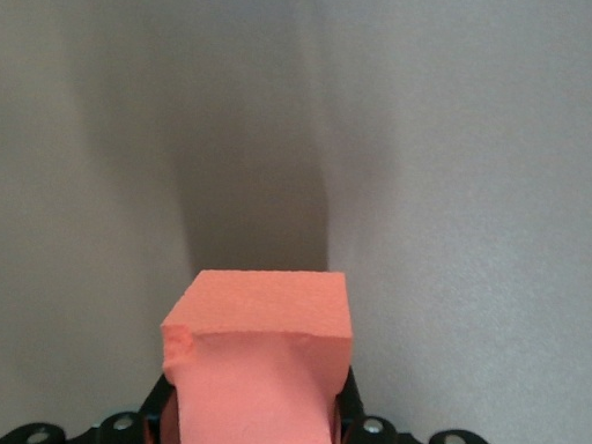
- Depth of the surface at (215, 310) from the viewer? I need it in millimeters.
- Around 146mm.
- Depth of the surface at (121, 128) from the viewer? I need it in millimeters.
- Around 220mm.
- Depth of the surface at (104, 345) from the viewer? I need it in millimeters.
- Around 252mm.
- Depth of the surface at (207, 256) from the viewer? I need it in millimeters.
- Around 228mm.
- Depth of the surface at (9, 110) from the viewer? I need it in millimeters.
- Around 229mm.
